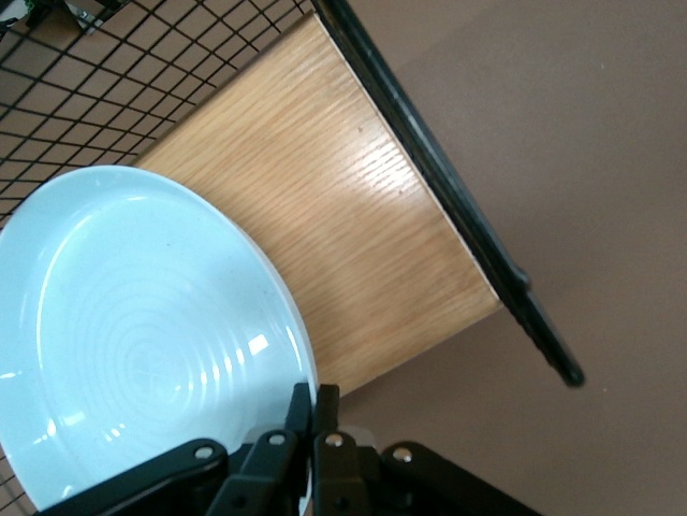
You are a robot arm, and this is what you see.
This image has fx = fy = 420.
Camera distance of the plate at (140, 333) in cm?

Roughly 19.1 cm.

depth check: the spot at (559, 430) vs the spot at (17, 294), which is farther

The spot at (559, 430).

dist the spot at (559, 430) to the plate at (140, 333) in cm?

Roughly 32.8 cm.

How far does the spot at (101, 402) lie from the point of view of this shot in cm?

Roughly 20.3 cm.

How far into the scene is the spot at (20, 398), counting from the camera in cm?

Roughly 20.0 cm.

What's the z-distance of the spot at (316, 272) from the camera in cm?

Roughly 19.2 cm.

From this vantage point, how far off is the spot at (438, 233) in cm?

Roughly 17.9 cm.

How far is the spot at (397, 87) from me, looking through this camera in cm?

Roughly 12.6 cm.

